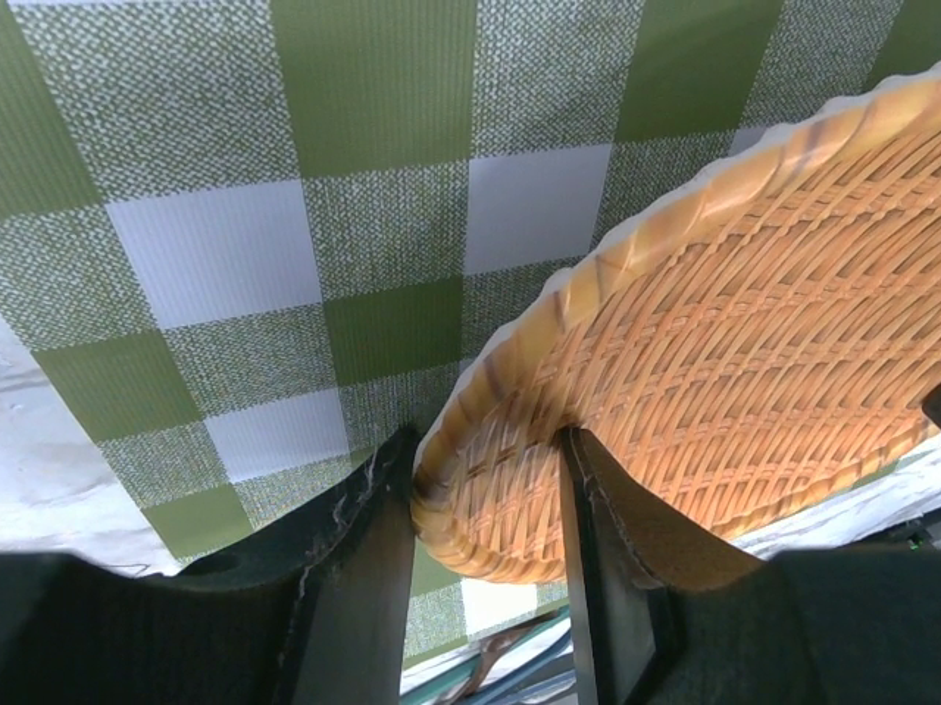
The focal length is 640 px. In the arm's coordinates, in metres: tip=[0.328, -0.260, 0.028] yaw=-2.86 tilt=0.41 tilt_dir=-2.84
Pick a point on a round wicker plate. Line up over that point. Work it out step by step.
Round wicker plate: pixel (878, 257)
Spot straight below the gripper: (497, 439)
Offset right in the image ≈ 0.087 m
Offset up in the image ≈ 0.034 m
Image right, in the arm's axes = (cos(yaw), sin(yaw)) = (cos(-2.86), sin(-2.86)) = (-0.961, -0.278)
Image up, in the arm's axes = (-sin(yaw), cos(yaw)) = (0.278, -0.961)
Move = offset right × image right + offset up × image up = 0.087 × (-0.961, -0.278) + 0.034 × (0.278, -0.961) = (-0.074, -0.057) m
Target = tip + move = (0.328, -0.260) + (-0.074, -0.057) = (0.254, -0.317) m
Length of the move = √((-0.074)² + (-0.057)²) = 0.093 m
Lined up to begin with (within 0.02 m)? 0.093 ≥ 0.02, so no
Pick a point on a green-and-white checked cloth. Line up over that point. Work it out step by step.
Green-and-white checked cloth: pixel (255, 191)
Spot straight below the gripper: (497, 439)
Offset right in the image ≈ -0.031 m
Offset up in the image ≈ 0.072 m
Image right, in the arm's axes = (cos(yaw), sin(yaw)) = (cos(-2.86), sin(-2.86)) = (-0.961, -0.278)
Image up, in the arm's axes = (-sin(yaw), cos(yaw)) = (0.278, -0.961)
Move = offset right × image right + offset up × image up = -0.031 × (-0.961, -0.278) + 0.072 × (0.278, -0.961) = (0.050, -0.061) m
Target = tip + move = (0.328, -0.260) + (0.050, -0.061) = (0.378, -0.321) m
Length of the move = √(0.050² + (-0.061)²) = 0.079 m
Lined up to begin with (within 0.02 m)? 0.079 ≥ 0.02, so no
